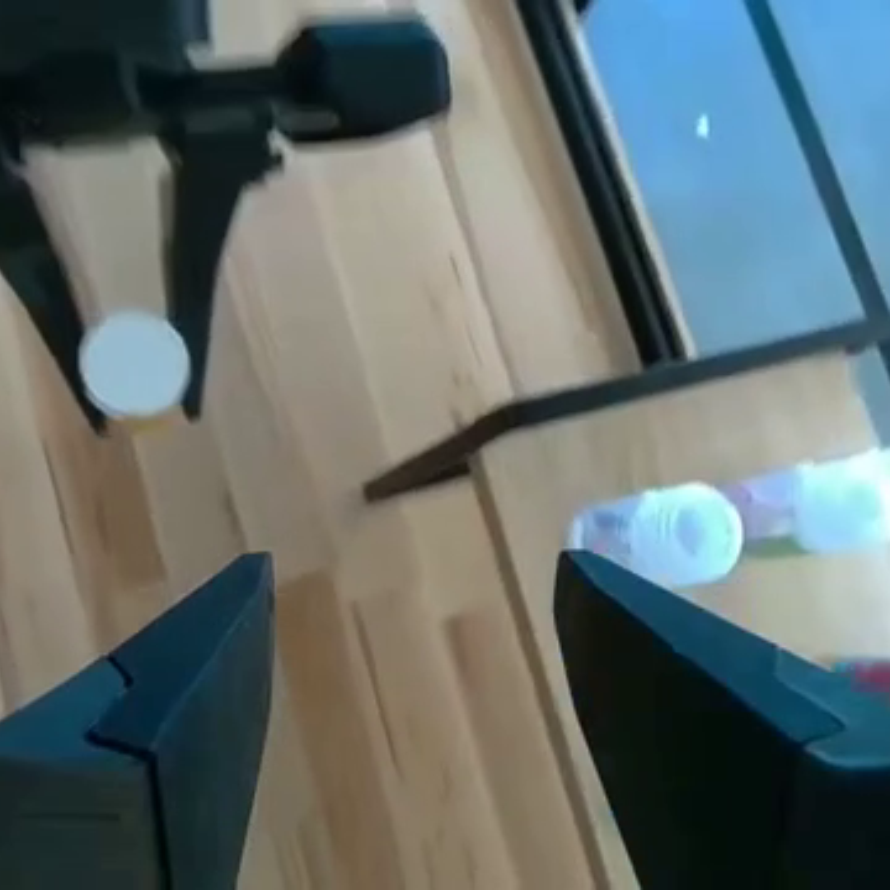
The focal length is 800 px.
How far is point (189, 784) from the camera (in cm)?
6.5
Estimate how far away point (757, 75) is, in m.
1.81
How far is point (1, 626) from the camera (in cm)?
38.4
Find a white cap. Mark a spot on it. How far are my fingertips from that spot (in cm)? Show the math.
Where the fingertips would meet: at (430, 581), depth: about 10.9 cm
White cap: at (134, 364), depth: about 18.9 cm
Forward = object depth - fingertip depth = 18.9 - 10.9 = 8.0 cm
Right of the fingertips: about -6.2 cm
Down from the fingertips: about -3.7 cm
Distance = sqrt(forward^2 + right^2 + down^2) = sqrt(8.0^2 + (-6.2)^2 + (-3.7)^2) = 10.8 cm
